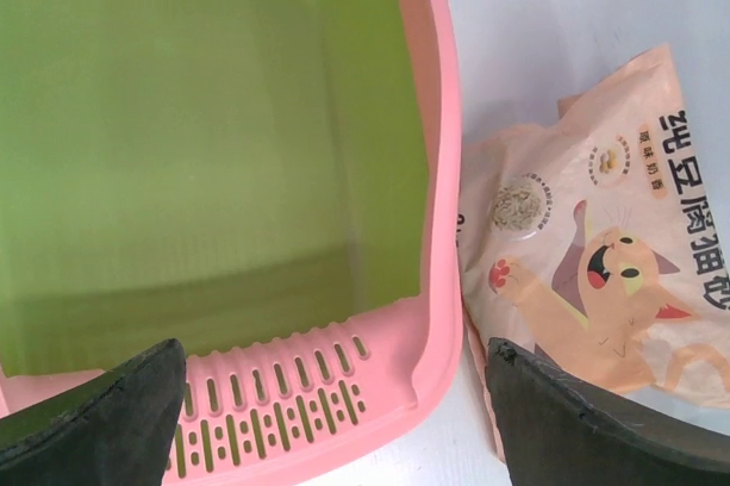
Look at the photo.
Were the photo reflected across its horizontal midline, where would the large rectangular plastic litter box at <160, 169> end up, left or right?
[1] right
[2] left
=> [2] left
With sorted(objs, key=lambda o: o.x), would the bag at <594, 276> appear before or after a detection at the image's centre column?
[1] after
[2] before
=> [1] after
